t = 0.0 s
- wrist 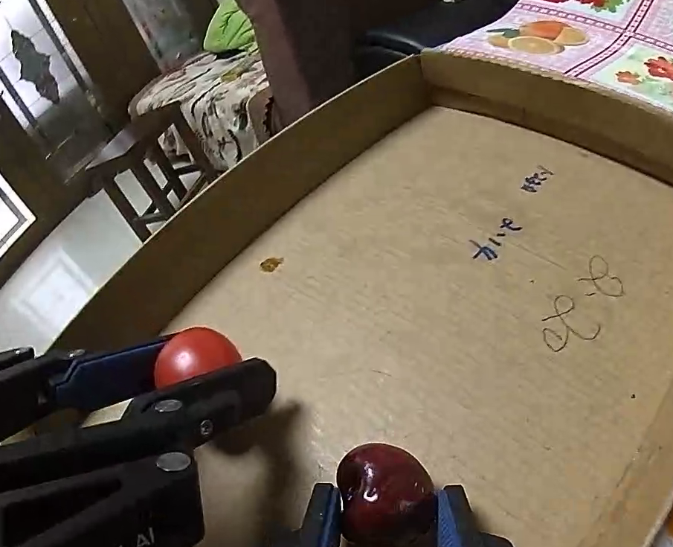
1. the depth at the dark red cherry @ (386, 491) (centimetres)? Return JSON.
{"result_cm": 10.4}
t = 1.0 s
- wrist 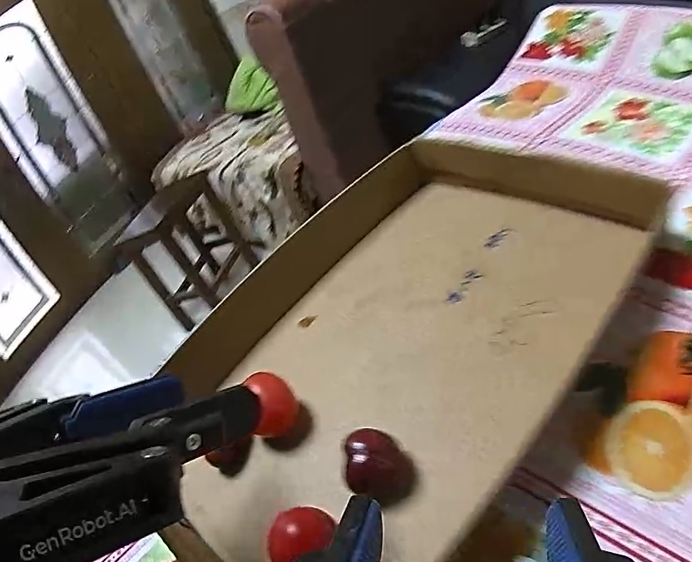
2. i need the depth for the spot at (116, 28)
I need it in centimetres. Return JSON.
{"result_cm": 257.8}
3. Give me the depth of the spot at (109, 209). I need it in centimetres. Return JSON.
{"result_cm": 291.5}
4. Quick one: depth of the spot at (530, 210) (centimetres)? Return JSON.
{"result_cm": 32.2}
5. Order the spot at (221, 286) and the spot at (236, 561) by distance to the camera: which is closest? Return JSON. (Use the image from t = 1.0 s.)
{"result": "spot at (236, 561)"}
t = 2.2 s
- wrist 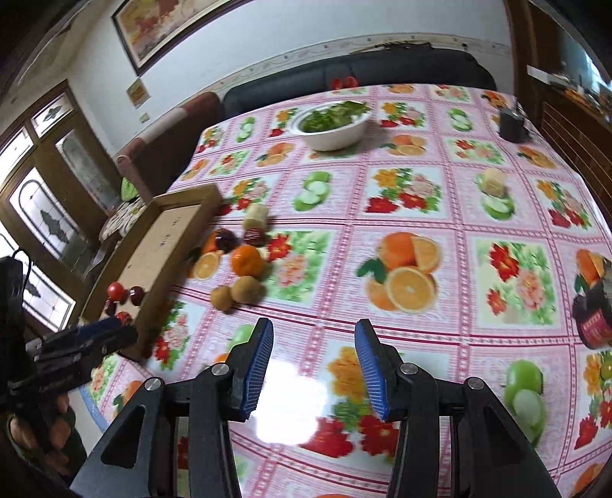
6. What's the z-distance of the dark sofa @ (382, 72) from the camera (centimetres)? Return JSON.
{"result_cm": 98.0}
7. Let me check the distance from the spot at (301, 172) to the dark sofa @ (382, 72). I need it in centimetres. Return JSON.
{"result_cm": 121.4}
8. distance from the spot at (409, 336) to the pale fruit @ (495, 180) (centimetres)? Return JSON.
{"result_cm": 21.5}
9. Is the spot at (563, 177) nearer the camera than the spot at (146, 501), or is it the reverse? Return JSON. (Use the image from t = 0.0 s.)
{"result": "spot at (146, 501)"}
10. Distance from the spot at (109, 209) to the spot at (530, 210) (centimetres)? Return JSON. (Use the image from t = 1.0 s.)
{"result_cm": 307.1}
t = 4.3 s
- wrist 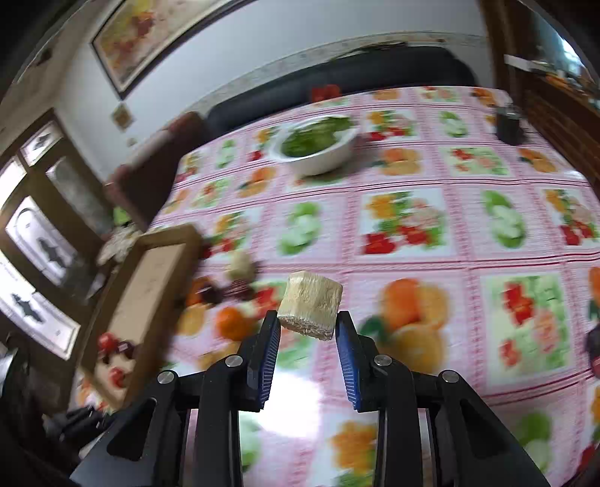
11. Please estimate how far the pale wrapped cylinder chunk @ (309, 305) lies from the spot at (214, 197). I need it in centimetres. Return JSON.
{"result_cm": 39.6}
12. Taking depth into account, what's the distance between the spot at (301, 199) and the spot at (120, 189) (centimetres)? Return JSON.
{"result_cm": 129.3}
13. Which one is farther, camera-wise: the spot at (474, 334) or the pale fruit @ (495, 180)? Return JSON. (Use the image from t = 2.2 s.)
{"result": "pale fruit @ (495, 180)"}
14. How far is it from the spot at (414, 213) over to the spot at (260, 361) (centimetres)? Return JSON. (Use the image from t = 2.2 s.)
{"result_cm": 22.6}
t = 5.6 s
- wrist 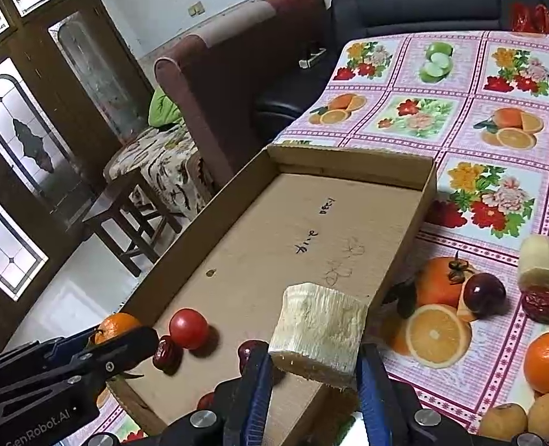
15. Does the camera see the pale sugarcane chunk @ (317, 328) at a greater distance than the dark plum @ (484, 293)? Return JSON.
{"result": false}
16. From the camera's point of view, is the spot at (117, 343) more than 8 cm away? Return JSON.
{"result": true}
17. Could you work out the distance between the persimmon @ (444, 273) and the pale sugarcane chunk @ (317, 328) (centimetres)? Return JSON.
{"result_cm": 16.8}
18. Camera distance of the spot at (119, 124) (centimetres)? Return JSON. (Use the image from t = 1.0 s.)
{"result_cm": 280.2}
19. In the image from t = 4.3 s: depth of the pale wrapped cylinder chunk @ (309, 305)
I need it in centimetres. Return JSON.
{"result_cm": 11.2}
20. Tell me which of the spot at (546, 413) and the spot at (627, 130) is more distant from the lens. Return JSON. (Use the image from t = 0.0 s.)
{"result": "spot at (627, 130)"}
